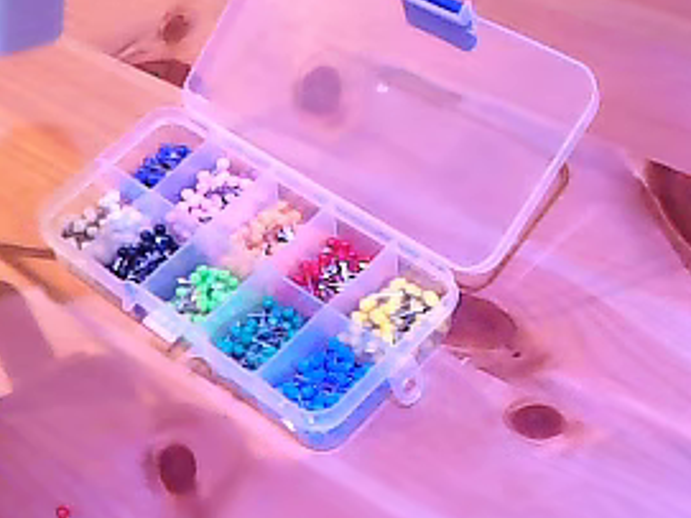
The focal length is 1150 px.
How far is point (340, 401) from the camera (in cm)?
32.1
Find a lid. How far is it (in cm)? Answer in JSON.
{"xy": [439, 118], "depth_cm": 38.4}
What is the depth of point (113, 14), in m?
0.443
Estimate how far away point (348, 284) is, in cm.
33.8
